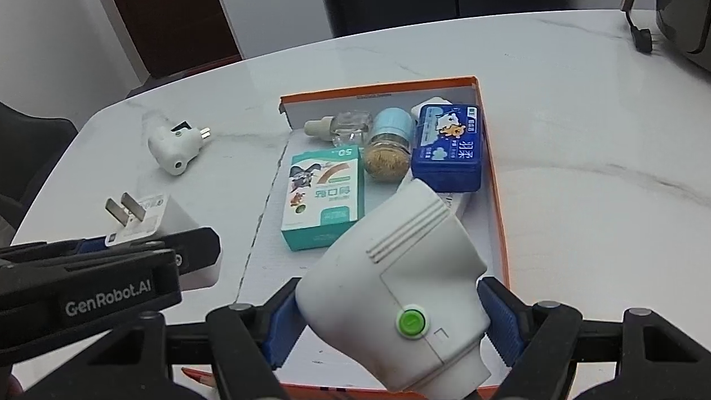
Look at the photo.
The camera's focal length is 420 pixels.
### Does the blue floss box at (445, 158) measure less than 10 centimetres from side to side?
Yes.

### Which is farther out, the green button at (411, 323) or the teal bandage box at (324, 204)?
The teal bandage box.

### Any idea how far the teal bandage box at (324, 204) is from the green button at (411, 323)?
Approx. 27.6 centimetres.

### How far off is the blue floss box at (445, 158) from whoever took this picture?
Approx. 34.6 centimetres.

